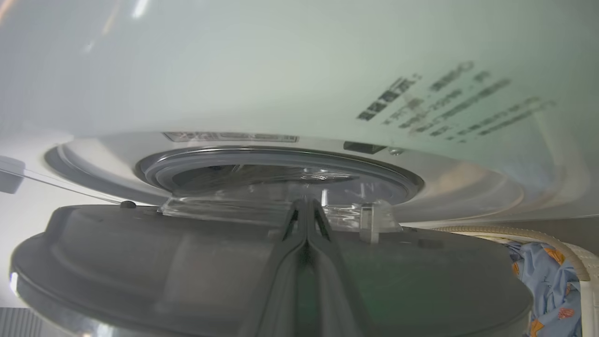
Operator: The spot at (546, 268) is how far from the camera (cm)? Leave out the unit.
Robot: 34.9
